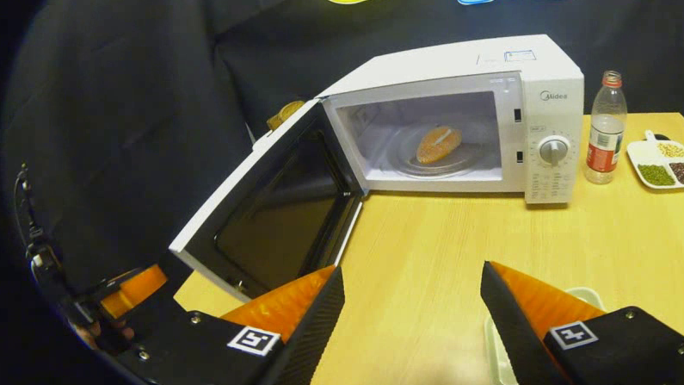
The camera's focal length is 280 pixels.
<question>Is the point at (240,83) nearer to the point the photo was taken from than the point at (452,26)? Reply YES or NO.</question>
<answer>NO</answer>
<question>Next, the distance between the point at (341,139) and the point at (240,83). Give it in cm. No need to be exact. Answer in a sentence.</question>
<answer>They're about 63 cm apart.</answer>
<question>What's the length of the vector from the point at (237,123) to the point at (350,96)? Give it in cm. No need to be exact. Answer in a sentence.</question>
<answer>I'd say 67 cm.</answer>
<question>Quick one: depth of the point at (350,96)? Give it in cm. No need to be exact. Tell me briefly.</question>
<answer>42 cm, roughly.</answer>
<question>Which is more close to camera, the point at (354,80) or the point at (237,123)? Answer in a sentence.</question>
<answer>The point at (354,80) is closer.</answer>
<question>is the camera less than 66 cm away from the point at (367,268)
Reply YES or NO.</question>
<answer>YES</answer>
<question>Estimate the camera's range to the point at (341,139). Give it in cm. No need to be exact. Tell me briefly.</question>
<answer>Roughly 49 cm from the viewpoint.</answer>
